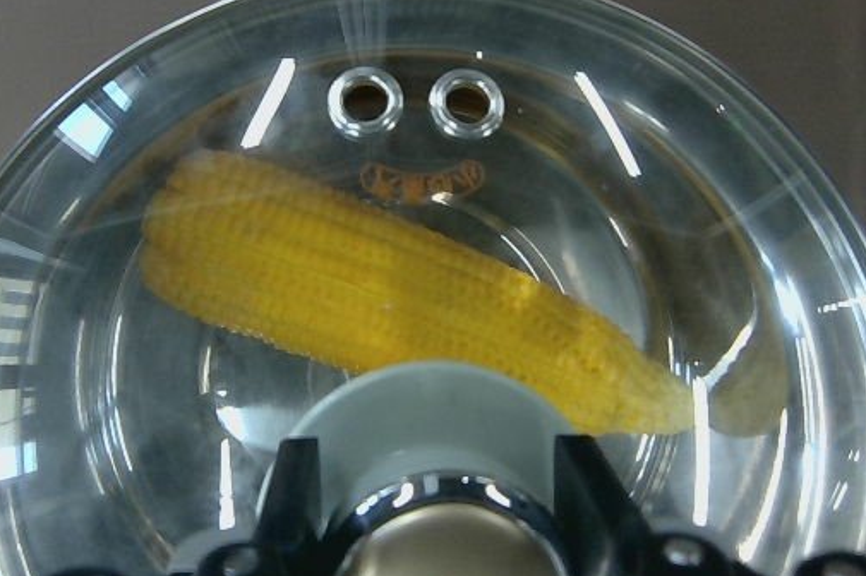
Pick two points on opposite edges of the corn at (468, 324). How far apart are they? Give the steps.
Real size ~ 16.8 cm
Endpoints: (147, 211), (690, 403)
Apparent size = sqrt((690 - 147)**2 + (403 - 211)**2) = 576 px
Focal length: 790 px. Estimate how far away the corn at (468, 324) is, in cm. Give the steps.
Distance from the camera = focal length * real size / apparent size = 790 * 16.8 / 576 = 23.0 cm
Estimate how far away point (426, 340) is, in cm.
22.6
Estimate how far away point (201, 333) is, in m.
0.267
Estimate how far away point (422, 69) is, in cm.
22.0
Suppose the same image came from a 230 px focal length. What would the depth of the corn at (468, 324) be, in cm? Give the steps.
Distance from the camera = focal length * real size / apparent size = 230 * 16.8 / 576 = 6.7 cm
